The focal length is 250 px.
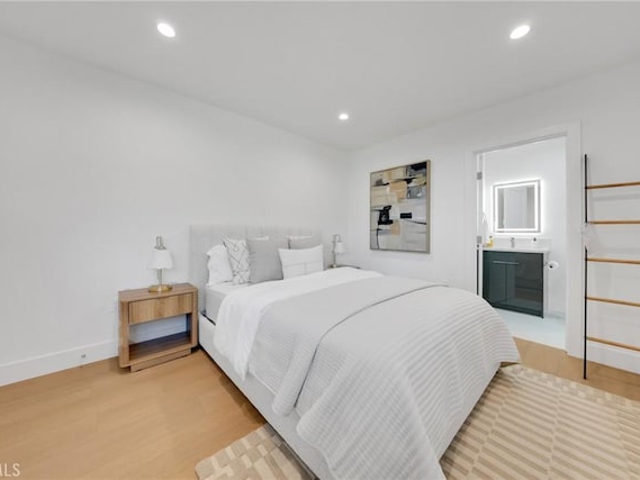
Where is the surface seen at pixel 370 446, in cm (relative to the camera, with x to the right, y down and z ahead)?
(19, 76, 91)

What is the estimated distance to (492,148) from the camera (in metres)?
2.78

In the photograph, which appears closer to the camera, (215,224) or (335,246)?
(215,224)

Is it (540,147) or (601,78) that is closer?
(601,78)

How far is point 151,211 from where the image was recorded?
2389 mm

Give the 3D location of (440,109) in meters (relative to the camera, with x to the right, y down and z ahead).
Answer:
(1.36, -1.47, 2.82)

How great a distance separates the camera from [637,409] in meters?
1.59

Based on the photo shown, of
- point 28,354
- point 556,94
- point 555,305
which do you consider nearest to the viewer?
point 28,354

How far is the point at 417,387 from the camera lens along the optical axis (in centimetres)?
102

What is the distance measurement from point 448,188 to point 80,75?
3.80 metres

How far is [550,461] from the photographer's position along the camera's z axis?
1243mm

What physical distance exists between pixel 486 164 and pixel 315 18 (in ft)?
12.0

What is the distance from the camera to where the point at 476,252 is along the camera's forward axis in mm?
2925

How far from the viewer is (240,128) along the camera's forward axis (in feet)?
9.80

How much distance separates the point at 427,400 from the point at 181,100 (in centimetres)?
319

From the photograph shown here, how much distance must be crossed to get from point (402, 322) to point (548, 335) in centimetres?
264

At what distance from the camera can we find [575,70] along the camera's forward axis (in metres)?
2.13

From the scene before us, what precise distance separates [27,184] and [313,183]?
289 centimetres

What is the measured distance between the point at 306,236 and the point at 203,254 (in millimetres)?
1255

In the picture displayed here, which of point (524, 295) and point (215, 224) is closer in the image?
point (215, 224)

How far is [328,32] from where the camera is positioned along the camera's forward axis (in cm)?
174

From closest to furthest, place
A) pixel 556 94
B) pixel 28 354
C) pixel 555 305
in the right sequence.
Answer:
pixel 28 354 < pixel 556 94 < pixel 555 305

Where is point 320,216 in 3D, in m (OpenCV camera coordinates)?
(0.01, -0.37, 3.93)
